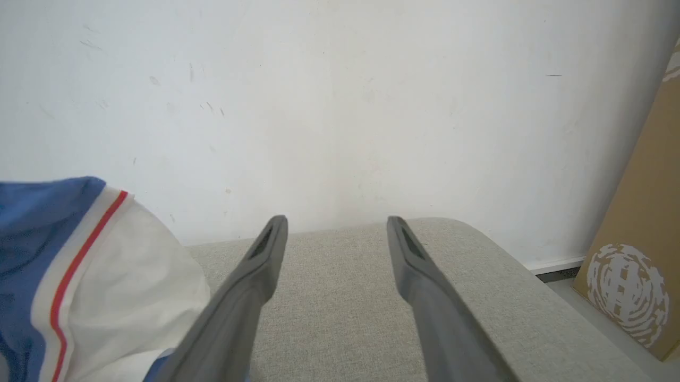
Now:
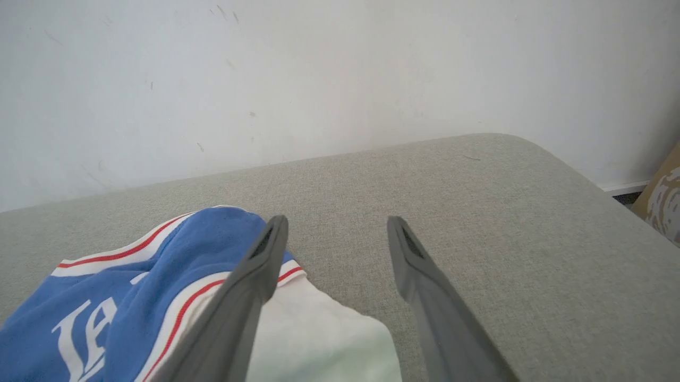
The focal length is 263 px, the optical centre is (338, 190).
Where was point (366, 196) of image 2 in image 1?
[326, 277]
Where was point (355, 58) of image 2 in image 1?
[323, 150]
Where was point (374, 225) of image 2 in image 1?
[331, 308]
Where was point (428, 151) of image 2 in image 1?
[385, 234]
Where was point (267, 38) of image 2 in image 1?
[248, 130]
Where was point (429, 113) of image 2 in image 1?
[388, 197]
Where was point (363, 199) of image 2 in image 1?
[323, 280]
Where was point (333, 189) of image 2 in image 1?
[296, 270]
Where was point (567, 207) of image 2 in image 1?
[497, 291]
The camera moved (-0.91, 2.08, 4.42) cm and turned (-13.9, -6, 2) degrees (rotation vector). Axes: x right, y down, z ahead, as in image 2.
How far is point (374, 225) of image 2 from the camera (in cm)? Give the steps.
Same point in image 1: (331, 308)
Lens distortion: small
With the camera's turn undone = (331, 308) rotated by (13.9, 6, -2) degrees = (361, 238)
Parallax in x = 361 − 374 = -13 px
Pixels from centre = 361 − 338 = 23 px
Depth = (focal length × move right − pixels from centre × move ahead) / parallax = (263 × (-0.91) − 23 × 4.42) / (-13) = (-239.33 − 101.66) / (-13) = -340.99 / (-13) = 26.2 cm
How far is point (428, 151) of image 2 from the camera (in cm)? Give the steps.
Same point in image 1: (385, 234)
Lens distortion: small
With the camera's turn undone = (385, 234) rotated by (13.9, 6, -2) degrees = (414, 168)
Parallax in y = 168 − 151 = 17 px
Pixels from centre = 168 − 190 = -22 px
Depth = (focal length × move down − pixels from centre × move ahead) / parallax = (263 × 2.08 − (-22) × 4.42) / 17 = (547.04 − (-97.24)) / 17 = 644.28 / 17 = 37.9 cm
